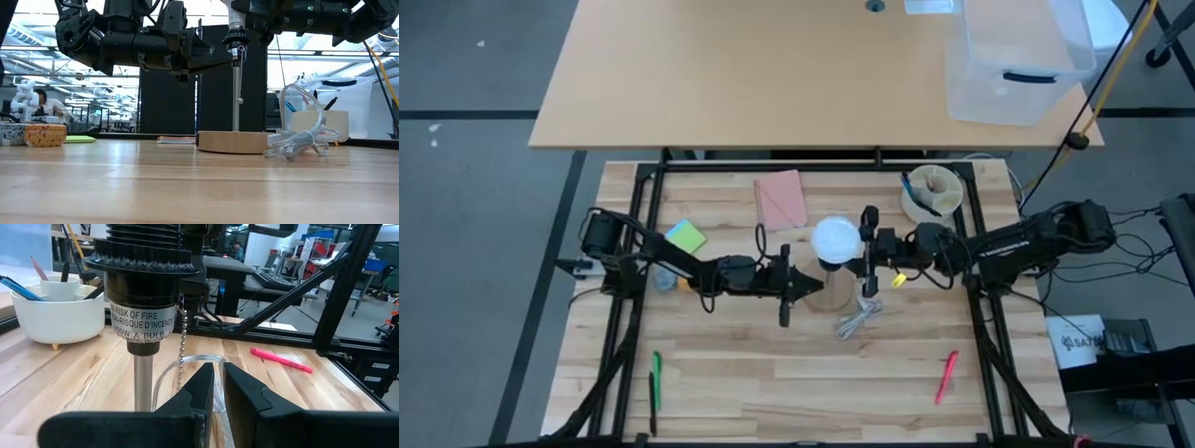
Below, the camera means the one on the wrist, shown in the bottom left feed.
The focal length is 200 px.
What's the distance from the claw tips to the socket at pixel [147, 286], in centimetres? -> 5.7 cm.
